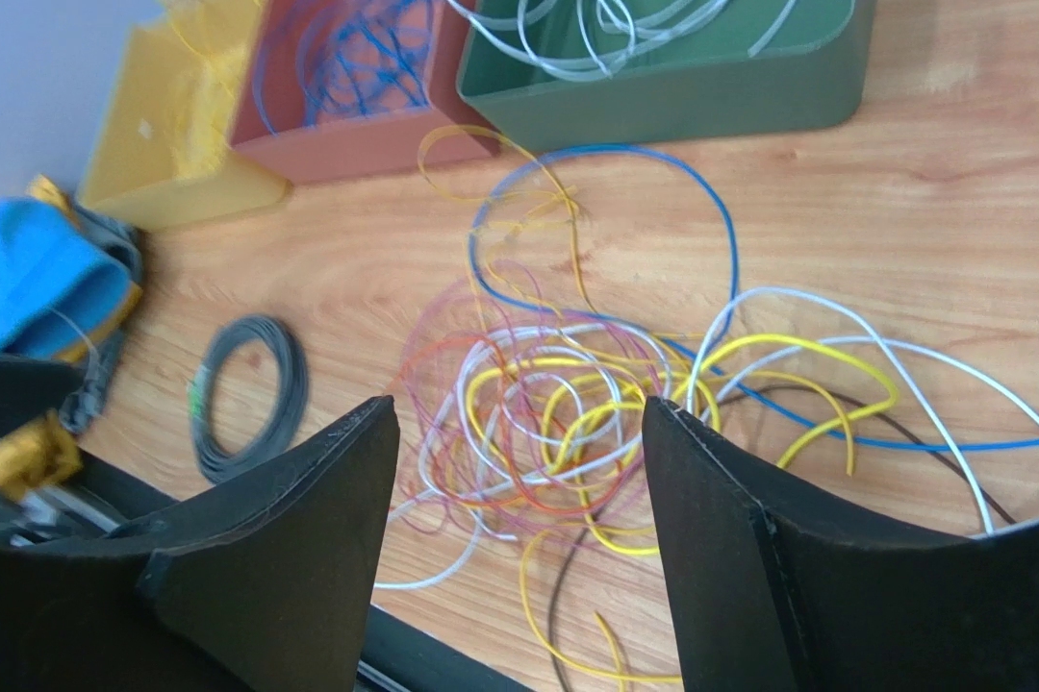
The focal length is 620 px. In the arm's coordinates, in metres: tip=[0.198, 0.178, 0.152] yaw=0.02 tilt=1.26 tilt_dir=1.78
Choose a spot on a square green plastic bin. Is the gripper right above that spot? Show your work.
Square green plastic bin: pixel (693, 89)
Going straight down, the gripper lands at: (695, 473)
Gap right in the image ≈ 0.029 m
Gap up in the image ≈ 0.153 m
Image right, in the arm's axes = (cos(yaw), sin(yaw)) = (cos(0.02), sin(0.02)) = (1.000, 0.020)
Image up, in the arm's axes = (-sin(yaw), cos(yaw)) = (-0.020, 1.000)
Move = gap right × image right + gap up × image up = 0.029 × (1.000, 0.020) + 0.153 × (-0.020, 1.000) = (0.026, 0.154) m
New position = tip + move = (0.198, 0.178) + (0.026, 0.154) = (0.224, 0.332) m
Distance to move = √(0.026² + 0.154²) = 0.156 m
Lined up (within 0.02 m)? 0.156 ≥ 0.02, so no
